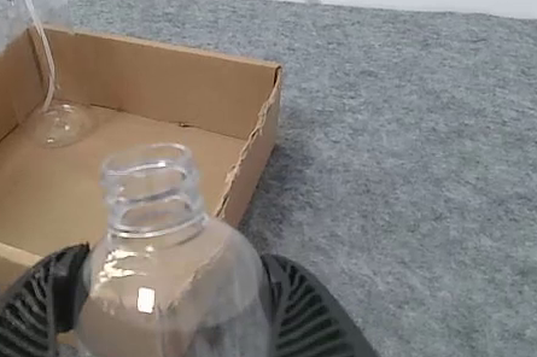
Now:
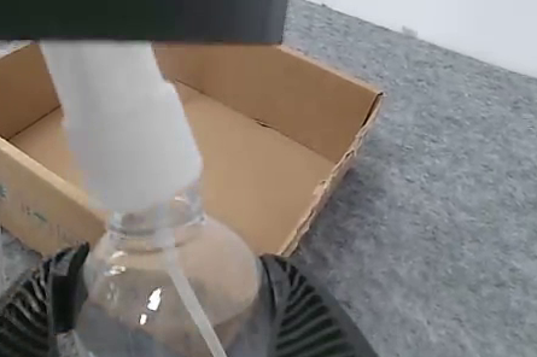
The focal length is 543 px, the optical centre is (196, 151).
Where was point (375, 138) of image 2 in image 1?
[296, 109]
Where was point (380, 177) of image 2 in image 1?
[307, 146]
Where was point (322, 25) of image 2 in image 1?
[228, 15]
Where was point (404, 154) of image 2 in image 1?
[327, 118]
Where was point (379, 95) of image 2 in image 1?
[278, 69]
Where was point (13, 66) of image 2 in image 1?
out of view
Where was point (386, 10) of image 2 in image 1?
out of view
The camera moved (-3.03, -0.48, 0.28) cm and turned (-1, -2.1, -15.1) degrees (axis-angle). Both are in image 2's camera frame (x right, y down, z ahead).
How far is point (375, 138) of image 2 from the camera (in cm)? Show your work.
Same point in image 1: (296, 109)
Lens distortion: small
Without the rotation = (296, 109) rotated by (1, 2.1, 15.1) degrees = (325, 130)
Shift in x = 325 - 375 = -50 px
Pixels from centre = 325 - 196 = 129 px
Depth = (focal length · move right - pixels from centre · move ahead) / shift = (543 · (-3.03) - 129 · 0.28) / (-50) = (-1645.29 - 36.12) / (-50) = -1681.41 / (-50) = 33.6 cm
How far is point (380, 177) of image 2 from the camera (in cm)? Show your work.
Same point in image 1: (307, 146)
Lens distortion: small
Without the rotation = (307, 146) rotated by (1, 2.1, 15.1) degrees = (326, 168)
Shift in x = 326 - 380 = -54 px
Pixels from centre = 326 - 196 = 130 px
Depth = (focal length · move right - pixels from centre · move ahead) / shift = (543 · (-3.03) - 130 · 0.28) / (-54) = (-1645.29 - 36.4) / (-54) = -1681.69 / (-54) = 31.1 cm
